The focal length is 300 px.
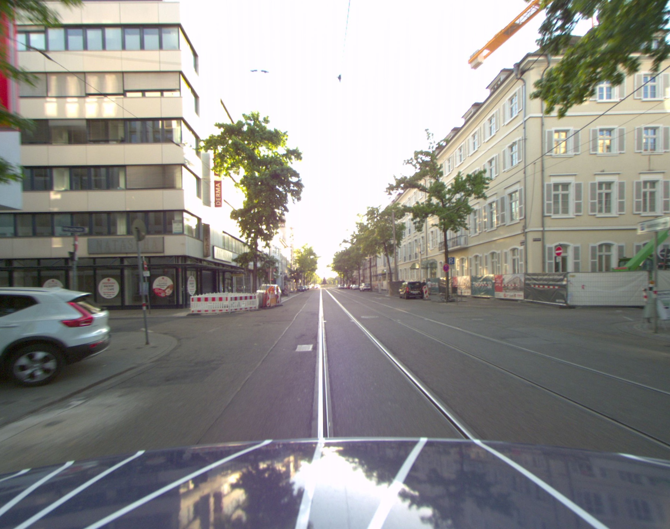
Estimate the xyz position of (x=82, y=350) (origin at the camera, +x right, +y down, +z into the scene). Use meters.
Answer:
(-4.54, 1.54, 5.09)

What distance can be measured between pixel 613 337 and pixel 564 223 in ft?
47.6

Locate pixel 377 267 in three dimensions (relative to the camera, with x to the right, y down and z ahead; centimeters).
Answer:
(1028, 114, 7545)

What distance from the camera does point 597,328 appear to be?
10.5 meters

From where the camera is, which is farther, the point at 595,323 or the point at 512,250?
the point at 512,250

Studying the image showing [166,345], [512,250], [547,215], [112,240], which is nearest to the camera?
[166,345]

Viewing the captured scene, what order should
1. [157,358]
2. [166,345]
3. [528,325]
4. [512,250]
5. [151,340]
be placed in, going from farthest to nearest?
[512,250], [528,325], [151,340], [166,345], [157,358]

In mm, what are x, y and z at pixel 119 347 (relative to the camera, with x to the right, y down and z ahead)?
(-6360, 2447, 8411)

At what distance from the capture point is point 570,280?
16731mm

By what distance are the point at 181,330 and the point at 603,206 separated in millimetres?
26540

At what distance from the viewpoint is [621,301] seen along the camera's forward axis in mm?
16123

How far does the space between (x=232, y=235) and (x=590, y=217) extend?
28.8 metres

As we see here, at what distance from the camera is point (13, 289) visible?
19365 mm

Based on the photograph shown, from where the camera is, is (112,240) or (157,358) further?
(112,240)

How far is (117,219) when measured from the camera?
66.3 feet

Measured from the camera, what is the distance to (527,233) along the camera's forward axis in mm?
21122

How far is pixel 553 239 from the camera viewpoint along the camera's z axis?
814 inches

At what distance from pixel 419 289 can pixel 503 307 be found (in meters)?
11.6

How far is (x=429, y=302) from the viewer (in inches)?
978

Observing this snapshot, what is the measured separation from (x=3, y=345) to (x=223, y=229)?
2395 cm

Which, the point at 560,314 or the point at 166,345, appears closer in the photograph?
the point at 166,345

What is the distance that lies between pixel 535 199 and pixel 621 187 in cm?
560

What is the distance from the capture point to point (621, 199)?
2100cm
